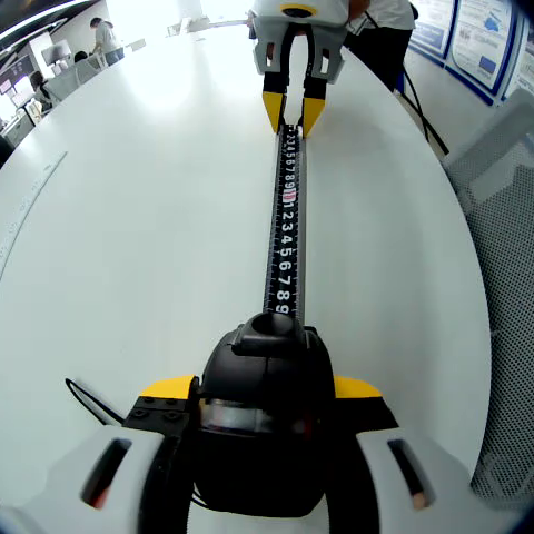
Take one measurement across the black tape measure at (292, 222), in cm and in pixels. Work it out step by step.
Actual span ~ 2.3 cm
Edges: (272, 222), (304, 223)
Apparent span = sqrt((304 - 272)**2 + (223 - 222)**2) = 32 px
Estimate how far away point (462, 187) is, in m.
0.20
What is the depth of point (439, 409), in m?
0.11
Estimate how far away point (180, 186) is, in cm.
19.2
